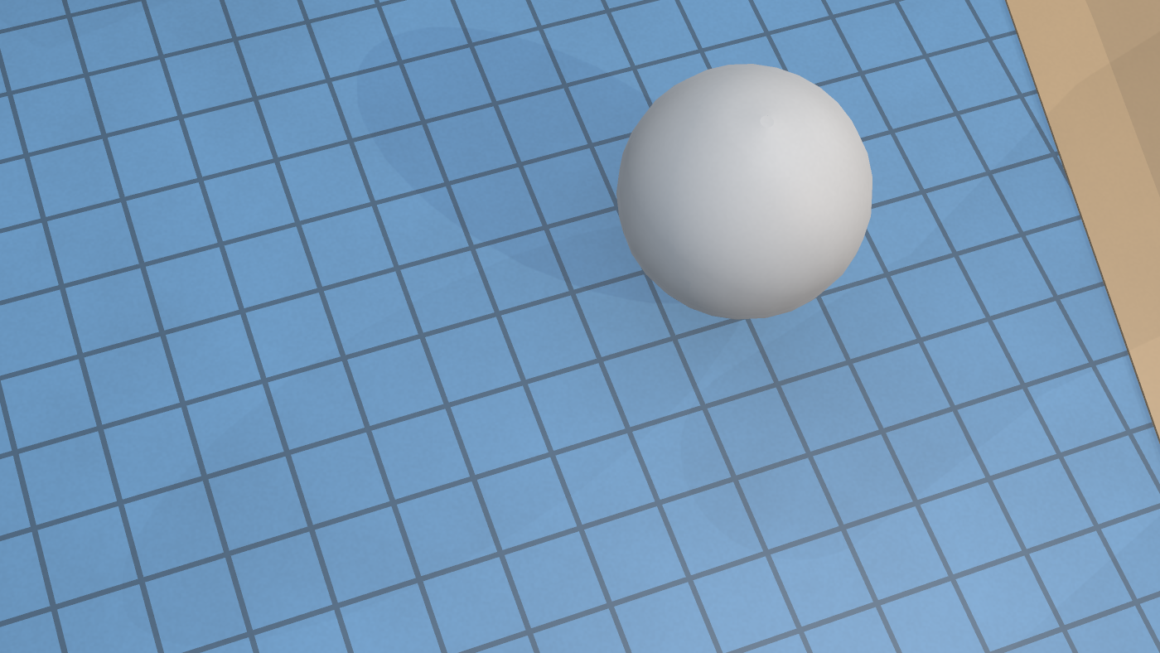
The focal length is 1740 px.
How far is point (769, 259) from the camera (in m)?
0.290
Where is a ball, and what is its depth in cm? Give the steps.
Position in the image: (744, 191)
Edge pixels: (630, 249), (859, 135)
Apparent span = sqrt((859 - 630)**2 + (249 - 135)**2) = 256 px
Physical span ~ 4.4 cm
Depth = focal length * physical span / apparent span = 1740 * 4.4 / 256 = 29.9 cm
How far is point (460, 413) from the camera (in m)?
0.309
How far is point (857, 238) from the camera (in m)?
0.300
